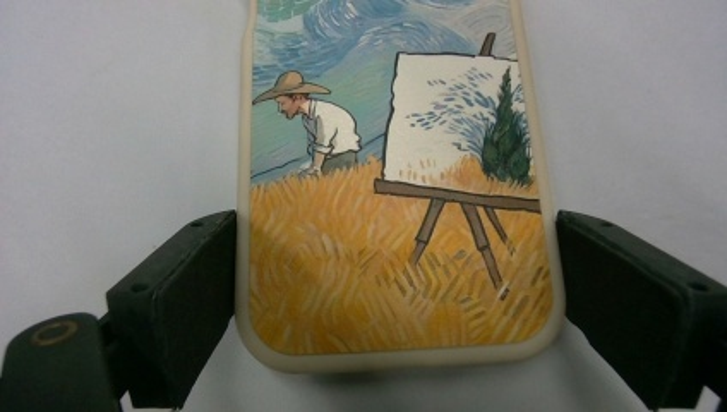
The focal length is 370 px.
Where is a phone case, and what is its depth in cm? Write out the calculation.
Pixel: (400, 268)
Opposite edges: (240, 186), (547, 186)
Size in pixels = 547 - 240 = 307 px
Real size ≈ 6.9 cm
Distance = focal length × real size / size in pixels = 370 × 6.9 / 307 = 8.3 cm
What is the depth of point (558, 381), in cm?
9.7
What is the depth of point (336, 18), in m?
0.090
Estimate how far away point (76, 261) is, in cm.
10.7
